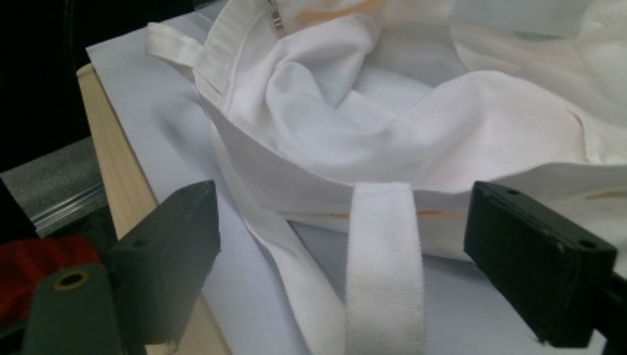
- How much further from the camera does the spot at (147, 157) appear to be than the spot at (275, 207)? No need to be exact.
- ~91 mm.
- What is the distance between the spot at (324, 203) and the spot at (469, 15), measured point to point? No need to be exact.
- ~205 mm.
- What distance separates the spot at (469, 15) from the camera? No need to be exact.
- ~251 mm.
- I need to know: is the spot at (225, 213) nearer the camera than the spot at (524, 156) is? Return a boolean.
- False
